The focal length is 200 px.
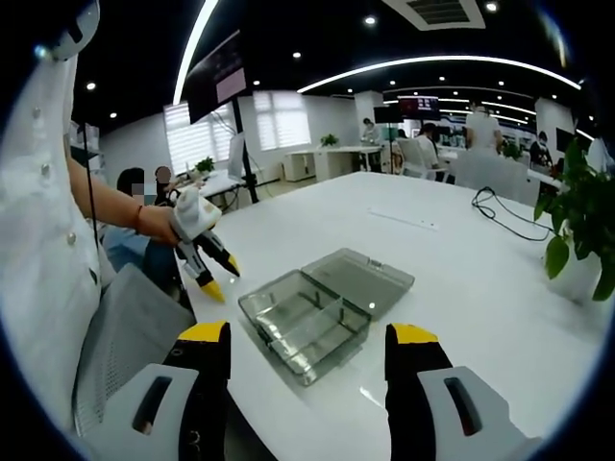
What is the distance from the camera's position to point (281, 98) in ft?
15.738

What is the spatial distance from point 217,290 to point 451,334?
0.386 m

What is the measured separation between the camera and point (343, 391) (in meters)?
0.180

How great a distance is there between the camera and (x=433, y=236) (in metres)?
0.446

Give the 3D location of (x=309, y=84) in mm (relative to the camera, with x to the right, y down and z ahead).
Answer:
(55, -4288, 4609)

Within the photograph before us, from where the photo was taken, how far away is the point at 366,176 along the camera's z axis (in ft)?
3.866

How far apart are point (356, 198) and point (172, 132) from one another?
5.136m

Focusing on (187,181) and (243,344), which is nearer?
(243,344)

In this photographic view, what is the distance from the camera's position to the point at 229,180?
41.36 inches

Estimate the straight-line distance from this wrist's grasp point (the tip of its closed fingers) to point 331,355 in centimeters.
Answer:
9.6

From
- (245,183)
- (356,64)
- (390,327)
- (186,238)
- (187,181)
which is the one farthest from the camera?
(356,64)

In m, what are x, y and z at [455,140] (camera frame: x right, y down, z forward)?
(4.536, -2.920, 4.557)

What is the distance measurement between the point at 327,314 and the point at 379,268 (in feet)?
0.458

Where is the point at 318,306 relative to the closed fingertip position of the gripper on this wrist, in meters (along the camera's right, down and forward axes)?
(0.013, 0.053, 0.186)

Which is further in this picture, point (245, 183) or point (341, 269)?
point (245, 183)

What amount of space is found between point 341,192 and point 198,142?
4779mm

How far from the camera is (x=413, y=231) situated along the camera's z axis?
1.599ft

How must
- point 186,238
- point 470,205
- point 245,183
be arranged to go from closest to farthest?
point 186,238, point 470,205, point 245,183

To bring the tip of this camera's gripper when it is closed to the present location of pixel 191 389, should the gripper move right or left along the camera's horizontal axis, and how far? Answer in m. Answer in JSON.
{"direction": "left", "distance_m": 0.060}

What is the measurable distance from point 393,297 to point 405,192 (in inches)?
26.10

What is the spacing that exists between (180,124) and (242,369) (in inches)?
215.99

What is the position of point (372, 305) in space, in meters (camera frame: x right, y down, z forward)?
(0.090, 0.099, 0.263)

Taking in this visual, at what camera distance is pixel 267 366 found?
0.222 meters

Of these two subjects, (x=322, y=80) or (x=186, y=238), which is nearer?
(x=186, y=238)

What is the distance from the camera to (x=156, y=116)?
3313 mm

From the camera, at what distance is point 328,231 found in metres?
0.553

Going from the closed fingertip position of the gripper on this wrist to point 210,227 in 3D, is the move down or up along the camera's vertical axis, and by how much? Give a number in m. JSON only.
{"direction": "up", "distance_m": 0.075}
